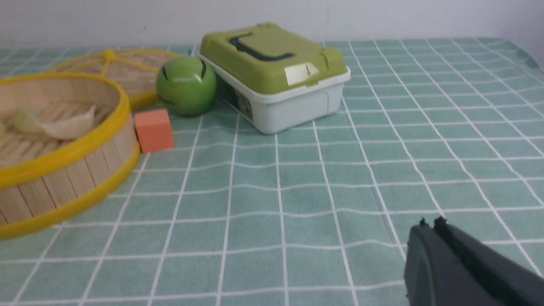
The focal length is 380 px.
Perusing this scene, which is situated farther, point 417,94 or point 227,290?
point 417,94

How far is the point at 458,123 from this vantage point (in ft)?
1.565

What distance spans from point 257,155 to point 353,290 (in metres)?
0.193

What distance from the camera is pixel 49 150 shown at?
396 mm

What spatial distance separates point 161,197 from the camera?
0.370 metres

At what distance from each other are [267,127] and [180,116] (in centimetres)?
12.6

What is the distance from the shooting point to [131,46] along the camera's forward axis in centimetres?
75.6

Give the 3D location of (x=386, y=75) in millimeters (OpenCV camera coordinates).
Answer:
(167, -131, 601)

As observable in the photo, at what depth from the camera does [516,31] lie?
2.450 ft

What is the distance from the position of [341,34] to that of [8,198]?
618mm

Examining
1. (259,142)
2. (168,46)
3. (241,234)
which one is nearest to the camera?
(241,234)

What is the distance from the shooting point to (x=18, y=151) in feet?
1.301

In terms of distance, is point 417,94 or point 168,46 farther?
point 168,46

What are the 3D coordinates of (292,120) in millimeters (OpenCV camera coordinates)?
(15, -47, 462)

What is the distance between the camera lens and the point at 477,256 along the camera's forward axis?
0.298 ft

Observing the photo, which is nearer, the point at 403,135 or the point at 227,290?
the point at 227,290

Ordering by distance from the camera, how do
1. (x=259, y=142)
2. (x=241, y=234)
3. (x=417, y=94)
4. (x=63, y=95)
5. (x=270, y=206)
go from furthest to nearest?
(x=417, y=94)
(x=63, y=95)
(x=259, y=142)
(x=270, y=206)
(x=241, y=234)

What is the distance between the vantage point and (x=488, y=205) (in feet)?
1.153

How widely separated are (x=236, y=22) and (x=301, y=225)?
52.1 cm

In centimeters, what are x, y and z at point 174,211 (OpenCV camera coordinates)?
(-9.6, 4.7, 35.3)

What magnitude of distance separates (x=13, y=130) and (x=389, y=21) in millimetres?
633

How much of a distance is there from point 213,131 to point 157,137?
7.0cm

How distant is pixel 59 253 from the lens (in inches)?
12.37
